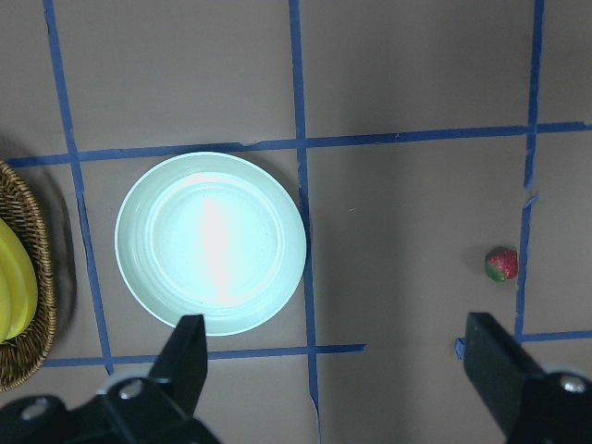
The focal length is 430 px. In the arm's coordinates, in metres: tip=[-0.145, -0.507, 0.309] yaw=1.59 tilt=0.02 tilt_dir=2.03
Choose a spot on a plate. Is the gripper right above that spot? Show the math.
Plate: at (210, 242)
Going straight down, the gripper lands at: (314, 200)
Error right in the picture ~ -0.113 m
Error up in the picture ~ -0.043 m
Picture right, in the arm's axes = (cos(yaw), sin(yaw)) = (cos(1.59), sin(1.59)) = (-0.019, 1.000)
Picture up, in the arm's axes = (-sin(yaw), cos(yaw)) = (-1.000, -0.019)
Move = error right * picture right + error up * picture up = -0.113 * (-0.019, 1.000) + (-0.043) * (-1.000, -0.019) = (0.045, -0.112) m
New position = tip + move = (-0.145, -0.507) + (0.045, -0.112) = (-0.100, -0.619) m
Length of the move = sqrt(0.045**2 + (-0.112)**2) = 0.121 m
Lined up (within 0.02 m)? 0.121 >= 0.02, so no
